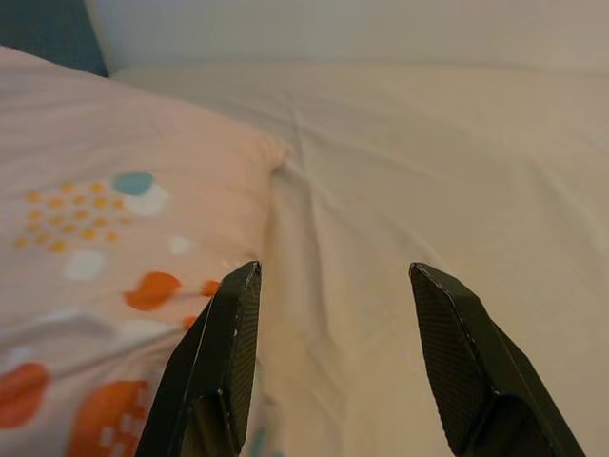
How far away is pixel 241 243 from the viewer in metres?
0.285

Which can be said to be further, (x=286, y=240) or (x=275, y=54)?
(x=275, y=54)

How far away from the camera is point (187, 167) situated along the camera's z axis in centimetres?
29.9

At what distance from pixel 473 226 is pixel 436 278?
0.349 meters

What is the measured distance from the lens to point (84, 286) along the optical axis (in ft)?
0.645

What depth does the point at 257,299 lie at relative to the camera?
0.107 metres

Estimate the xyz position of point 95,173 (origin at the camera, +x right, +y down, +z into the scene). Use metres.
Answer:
(-0.138, -0.034, 0.259)

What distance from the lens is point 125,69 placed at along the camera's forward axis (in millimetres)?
793

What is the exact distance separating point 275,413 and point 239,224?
14.0 cm

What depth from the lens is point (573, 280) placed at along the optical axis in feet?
1.160

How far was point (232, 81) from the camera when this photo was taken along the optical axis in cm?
75.3

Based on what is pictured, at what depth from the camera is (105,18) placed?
766mm

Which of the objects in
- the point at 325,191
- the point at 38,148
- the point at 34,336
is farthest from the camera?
the point at 325,191

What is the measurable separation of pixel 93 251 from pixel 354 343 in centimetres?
20.8

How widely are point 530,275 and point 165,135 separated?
0.351 meters

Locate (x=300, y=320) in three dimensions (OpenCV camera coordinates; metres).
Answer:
(-0.002, 0.083, 0.340)

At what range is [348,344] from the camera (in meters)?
0.321

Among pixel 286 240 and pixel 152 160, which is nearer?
pixel 152 160

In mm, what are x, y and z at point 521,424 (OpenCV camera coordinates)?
(38, 35, 67)

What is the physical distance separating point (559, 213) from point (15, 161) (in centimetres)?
49.9

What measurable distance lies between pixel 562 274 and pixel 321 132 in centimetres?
35.9

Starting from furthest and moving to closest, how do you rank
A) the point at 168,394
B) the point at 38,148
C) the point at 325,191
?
the point at 325,191, the point at 38,148, the point at 168,394

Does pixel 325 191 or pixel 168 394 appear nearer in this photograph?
pixel 168 394
